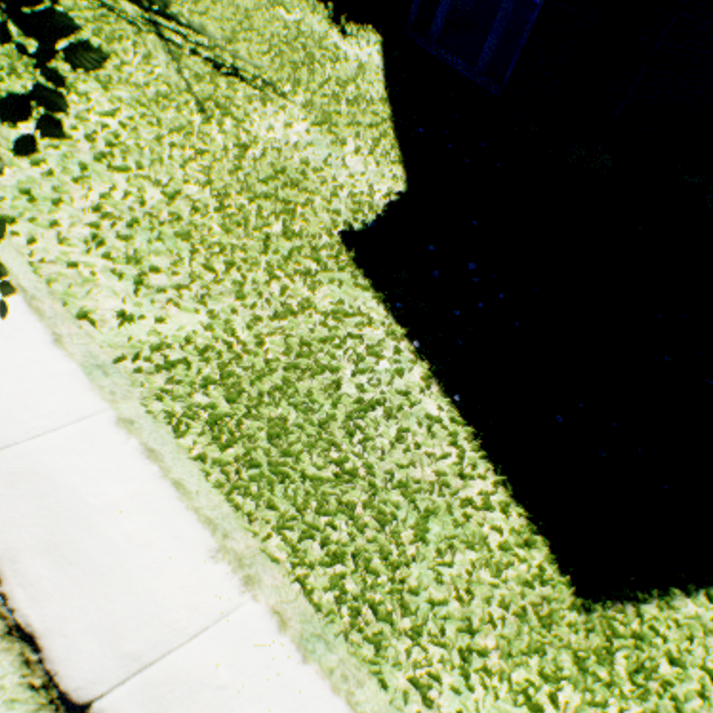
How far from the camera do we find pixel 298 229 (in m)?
7.38

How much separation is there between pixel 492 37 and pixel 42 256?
895cm

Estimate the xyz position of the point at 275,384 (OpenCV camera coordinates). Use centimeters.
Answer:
(-71, 27, 531)

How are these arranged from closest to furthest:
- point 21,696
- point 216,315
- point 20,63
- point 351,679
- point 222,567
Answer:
1. point 21,696
2. point 351,679
3. point 222,567
4. point 216,315
5. point 20,63

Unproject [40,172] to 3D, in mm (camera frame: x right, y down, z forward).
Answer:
(-3333, -1902, 6695)

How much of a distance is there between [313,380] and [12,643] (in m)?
3.12

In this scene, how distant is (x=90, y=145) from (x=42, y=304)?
311 centimetres

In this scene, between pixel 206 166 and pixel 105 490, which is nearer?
pixel 105 490

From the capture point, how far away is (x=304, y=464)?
4.77 metres

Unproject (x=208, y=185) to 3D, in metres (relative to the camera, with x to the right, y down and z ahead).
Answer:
(-1.76, -1.99, 7.51)

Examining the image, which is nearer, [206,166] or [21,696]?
[21,696]

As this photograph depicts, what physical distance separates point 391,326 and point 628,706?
13.1 ft

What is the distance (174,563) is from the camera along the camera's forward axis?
3.76 metres

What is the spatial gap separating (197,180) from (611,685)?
21.8 ft

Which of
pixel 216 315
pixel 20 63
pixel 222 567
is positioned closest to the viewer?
pixel 222 567

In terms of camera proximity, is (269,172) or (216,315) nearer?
(216,315)

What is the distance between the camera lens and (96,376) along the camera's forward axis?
4696 millimetres

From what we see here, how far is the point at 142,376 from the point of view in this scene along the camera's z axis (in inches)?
196

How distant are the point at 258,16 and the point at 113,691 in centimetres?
1163

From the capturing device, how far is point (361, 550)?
4323 millimetres

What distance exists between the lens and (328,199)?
7947 mm

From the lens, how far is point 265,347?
571cm

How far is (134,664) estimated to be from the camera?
10.6ft
